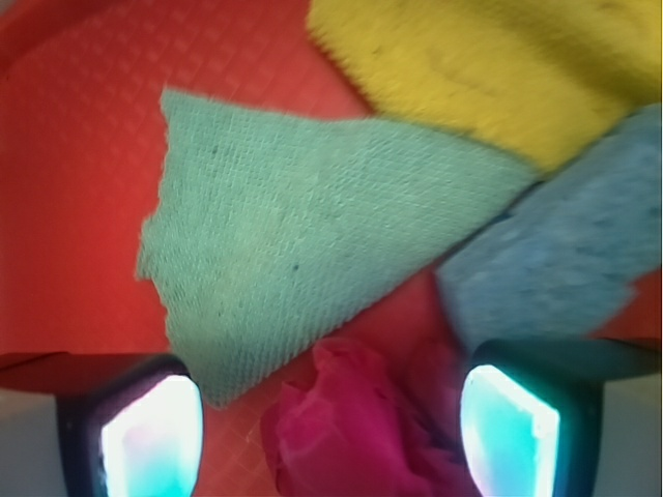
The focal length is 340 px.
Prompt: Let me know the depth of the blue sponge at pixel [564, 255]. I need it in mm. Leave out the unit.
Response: 68

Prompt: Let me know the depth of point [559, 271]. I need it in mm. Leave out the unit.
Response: 68

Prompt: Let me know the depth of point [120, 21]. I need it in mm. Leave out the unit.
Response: 115

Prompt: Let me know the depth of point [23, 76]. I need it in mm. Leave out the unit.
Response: 126

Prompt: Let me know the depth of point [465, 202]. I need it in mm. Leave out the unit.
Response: 81

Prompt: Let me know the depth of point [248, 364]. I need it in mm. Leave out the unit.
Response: 95

